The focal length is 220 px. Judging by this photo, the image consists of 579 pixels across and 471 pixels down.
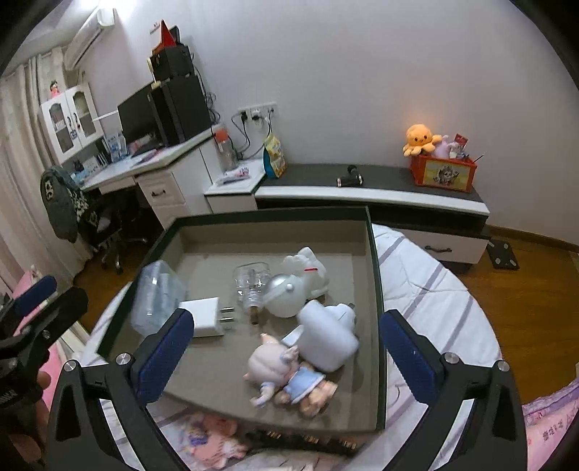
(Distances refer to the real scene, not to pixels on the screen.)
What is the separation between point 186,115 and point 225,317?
1163mm

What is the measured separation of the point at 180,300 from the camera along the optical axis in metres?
0.24

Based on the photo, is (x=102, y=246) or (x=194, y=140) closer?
(x=194, y=140)

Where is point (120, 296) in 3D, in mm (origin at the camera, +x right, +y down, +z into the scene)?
(-274, 79, 292)

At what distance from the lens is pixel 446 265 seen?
0.96 meters

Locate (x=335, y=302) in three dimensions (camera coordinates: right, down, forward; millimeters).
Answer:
(53, 57, 228)

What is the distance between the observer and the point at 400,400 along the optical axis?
0.461 ft

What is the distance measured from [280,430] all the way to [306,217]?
22.9cm

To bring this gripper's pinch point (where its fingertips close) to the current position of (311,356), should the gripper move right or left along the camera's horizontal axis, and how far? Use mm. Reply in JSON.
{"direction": "right", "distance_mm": 19}

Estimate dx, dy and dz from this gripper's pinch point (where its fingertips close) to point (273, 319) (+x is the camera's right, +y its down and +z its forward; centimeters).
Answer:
(-1.4, 3.8, 9.7)

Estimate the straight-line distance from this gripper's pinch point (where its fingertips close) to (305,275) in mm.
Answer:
79

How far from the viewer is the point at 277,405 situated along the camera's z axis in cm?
15.8

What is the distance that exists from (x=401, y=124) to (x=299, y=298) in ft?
3.78

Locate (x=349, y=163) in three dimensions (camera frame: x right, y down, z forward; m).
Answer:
(0.360, -0.478, 1.167)

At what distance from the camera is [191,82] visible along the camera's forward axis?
0.90 metres

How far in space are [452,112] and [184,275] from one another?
4.359ft

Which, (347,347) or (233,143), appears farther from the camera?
(233,143)

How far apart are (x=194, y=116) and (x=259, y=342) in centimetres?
124.4

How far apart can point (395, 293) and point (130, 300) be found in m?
0.31

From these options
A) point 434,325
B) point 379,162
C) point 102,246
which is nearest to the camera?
point 434,325

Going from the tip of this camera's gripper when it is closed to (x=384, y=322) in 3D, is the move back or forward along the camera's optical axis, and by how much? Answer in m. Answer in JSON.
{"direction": "back", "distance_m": 0.027}

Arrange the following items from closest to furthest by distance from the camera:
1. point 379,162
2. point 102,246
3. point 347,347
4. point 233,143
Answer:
1. point 347,347
2. point 379,162
3. point 233,143
4. point 102,246

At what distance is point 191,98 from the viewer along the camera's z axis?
941 millimetres

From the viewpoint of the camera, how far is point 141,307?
19.0 centimetres

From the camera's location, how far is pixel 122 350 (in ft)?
0.63

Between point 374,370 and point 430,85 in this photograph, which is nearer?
point 374,370

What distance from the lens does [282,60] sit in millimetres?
847
